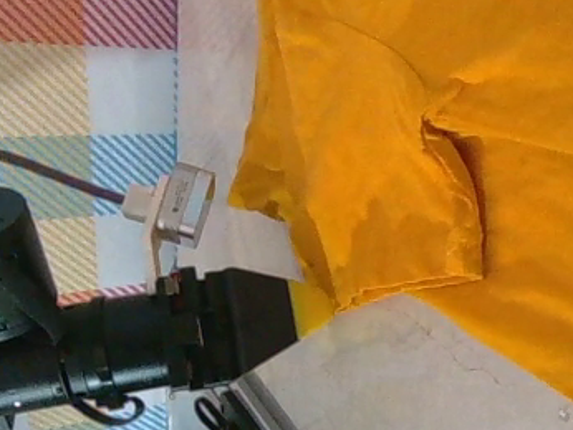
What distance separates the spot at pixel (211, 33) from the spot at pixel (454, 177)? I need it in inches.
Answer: 13.7 inches
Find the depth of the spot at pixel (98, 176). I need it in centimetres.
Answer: 71.1 centimetres
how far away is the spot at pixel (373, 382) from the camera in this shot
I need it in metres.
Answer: 0.366 metres
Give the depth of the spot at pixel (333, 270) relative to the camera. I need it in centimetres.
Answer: 37.7 centimetres
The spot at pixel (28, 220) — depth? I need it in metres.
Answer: 0.332 metres
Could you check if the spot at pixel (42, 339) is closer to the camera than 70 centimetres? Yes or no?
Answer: yes
